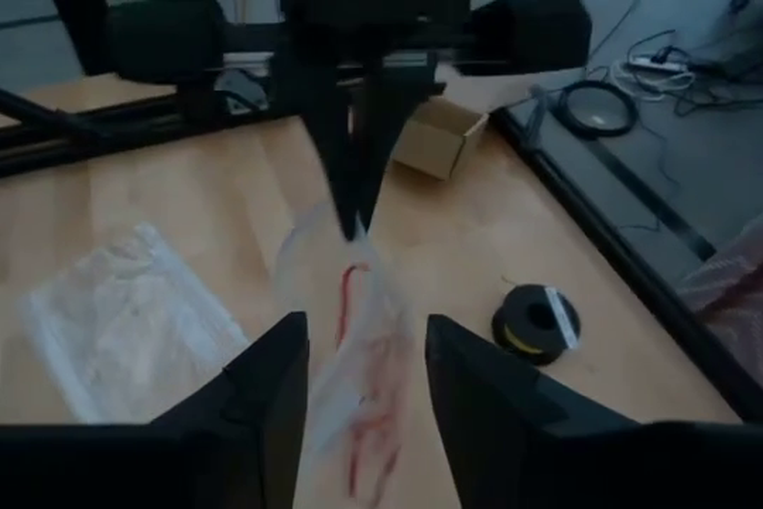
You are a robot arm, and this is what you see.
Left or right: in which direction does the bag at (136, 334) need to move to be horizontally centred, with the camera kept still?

right

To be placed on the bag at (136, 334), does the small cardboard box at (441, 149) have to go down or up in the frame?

down

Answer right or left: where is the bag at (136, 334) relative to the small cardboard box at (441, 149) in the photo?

left

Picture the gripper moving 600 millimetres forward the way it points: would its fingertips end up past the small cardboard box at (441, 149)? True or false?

true

